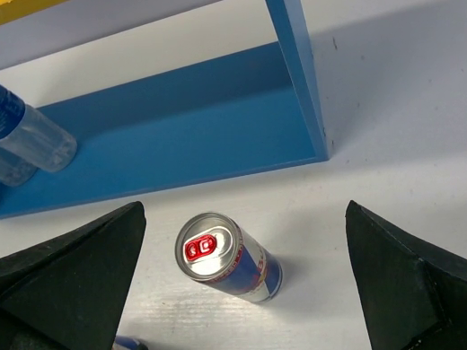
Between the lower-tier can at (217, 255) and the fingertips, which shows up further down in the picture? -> the lower-tier can at (217, 255)
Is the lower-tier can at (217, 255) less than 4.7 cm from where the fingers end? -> no
